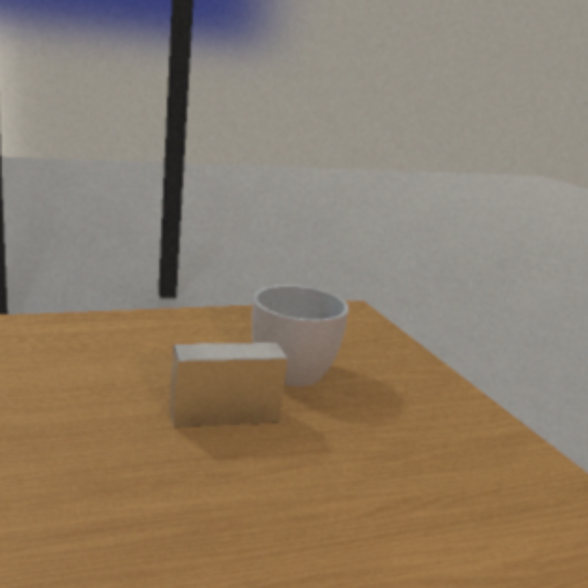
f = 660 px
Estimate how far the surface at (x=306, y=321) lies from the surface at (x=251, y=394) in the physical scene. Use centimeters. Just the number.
6.7

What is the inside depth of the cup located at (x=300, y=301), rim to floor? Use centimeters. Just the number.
5.6

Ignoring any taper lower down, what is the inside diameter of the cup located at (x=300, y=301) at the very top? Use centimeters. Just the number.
6.5

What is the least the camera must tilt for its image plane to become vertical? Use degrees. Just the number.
20

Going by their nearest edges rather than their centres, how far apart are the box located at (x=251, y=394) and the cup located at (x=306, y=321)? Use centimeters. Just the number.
2.2

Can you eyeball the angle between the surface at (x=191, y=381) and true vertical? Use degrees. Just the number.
0

